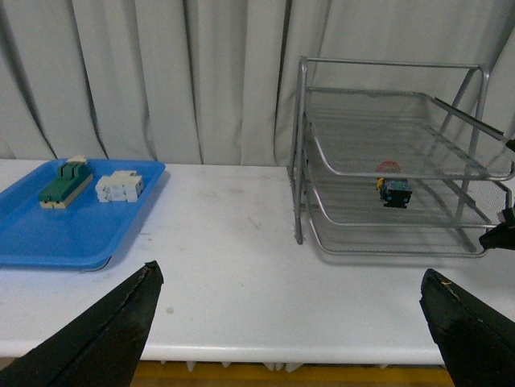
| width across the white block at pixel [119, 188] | 3.3 inches. |
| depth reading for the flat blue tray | 21.2 inches. |
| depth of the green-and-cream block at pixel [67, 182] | 24.0 inches. |
